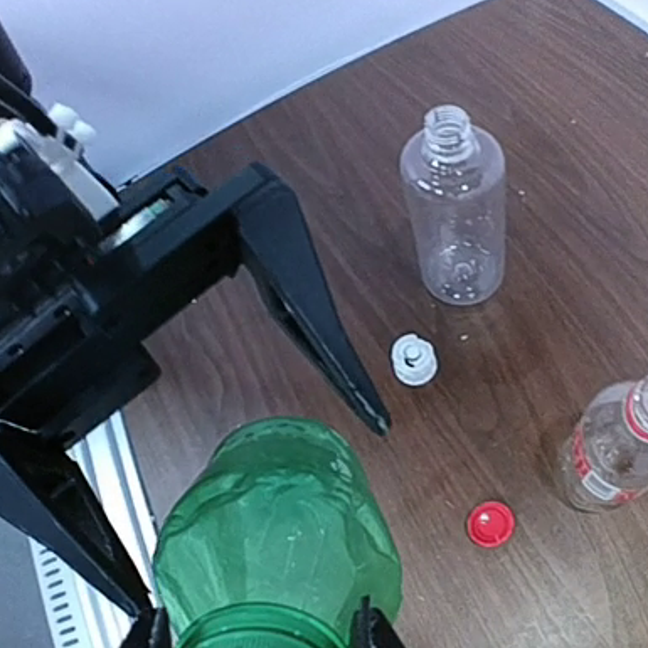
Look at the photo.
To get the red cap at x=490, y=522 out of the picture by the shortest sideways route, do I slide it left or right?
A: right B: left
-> A
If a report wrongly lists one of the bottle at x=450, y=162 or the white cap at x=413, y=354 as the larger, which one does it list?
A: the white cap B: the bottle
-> A
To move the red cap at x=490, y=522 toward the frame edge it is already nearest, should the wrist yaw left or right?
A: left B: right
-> A
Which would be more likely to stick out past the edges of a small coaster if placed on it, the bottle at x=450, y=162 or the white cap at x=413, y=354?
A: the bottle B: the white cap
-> A
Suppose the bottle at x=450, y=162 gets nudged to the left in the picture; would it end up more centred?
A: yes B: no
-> A
